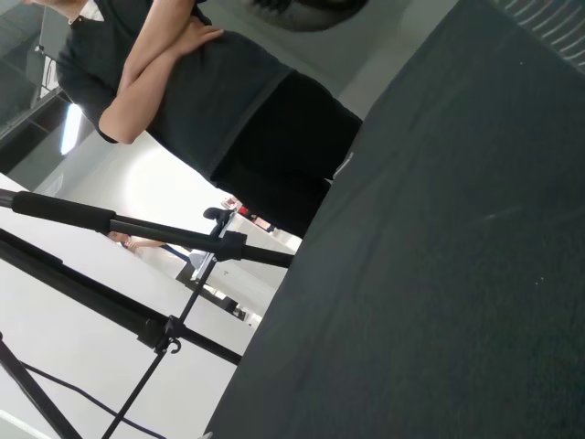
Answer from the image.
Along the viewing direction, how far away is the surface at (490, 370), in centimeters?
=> 19.5 cm
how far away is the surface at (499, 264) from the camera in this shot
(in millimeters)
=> 232 mm
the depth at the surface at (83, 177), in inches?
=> 273.9 in
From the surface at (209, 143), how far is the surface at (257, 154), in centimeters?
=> 12.7 cm
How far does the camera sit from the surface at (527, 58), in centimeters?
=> 35.2 cm
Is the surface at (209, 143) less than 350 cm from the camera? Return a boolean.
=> true
